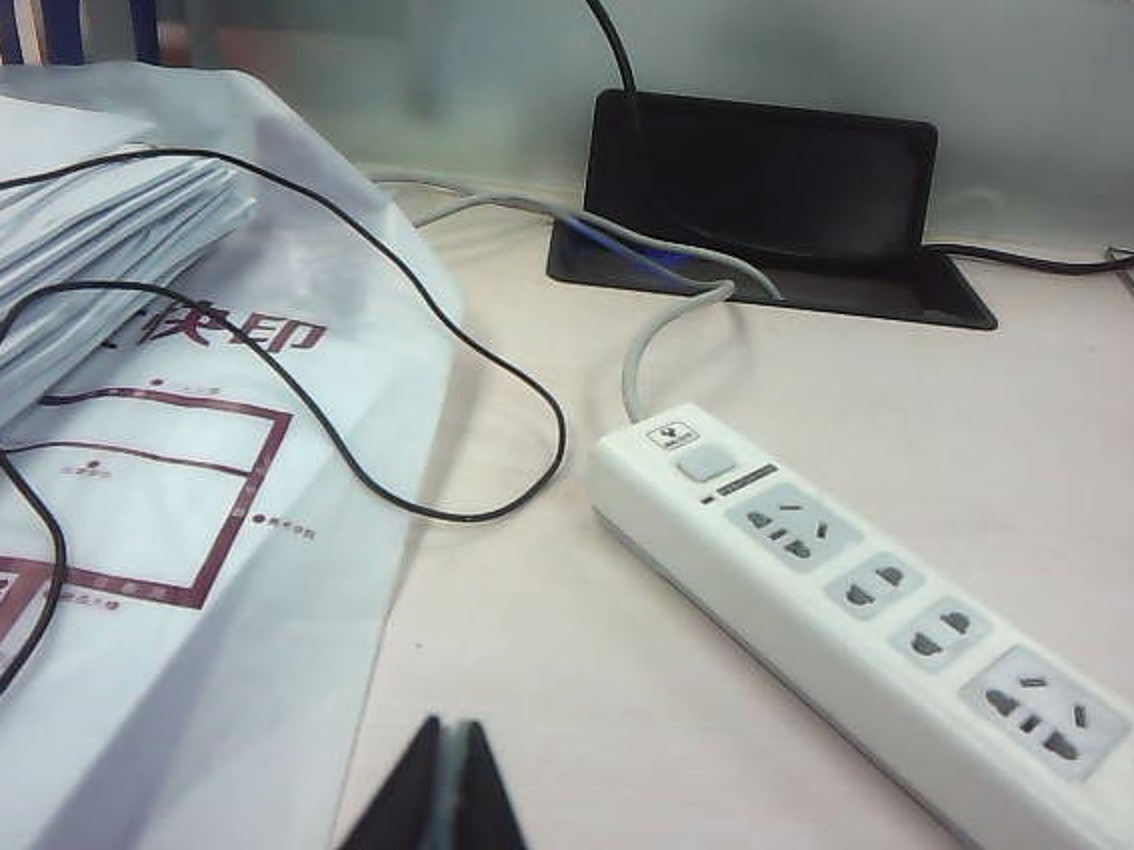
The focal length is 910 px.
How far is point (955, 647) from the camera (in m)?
0.262
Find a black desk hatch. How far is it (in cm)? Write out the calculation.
Location: (775, 191)
Edge pixels: (587, 183), (924, 223)
Size in the image = √((924 − 587)² + (223 − 183)²) = 339 px
Real size ≈ 22.5 cm
Distance from the camera = focal length × real size / size in the image = 910 × 22.5 / 339 = 60.4 cm
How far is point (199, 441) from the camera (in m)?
0.324
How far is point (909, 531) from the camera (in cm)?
36.2
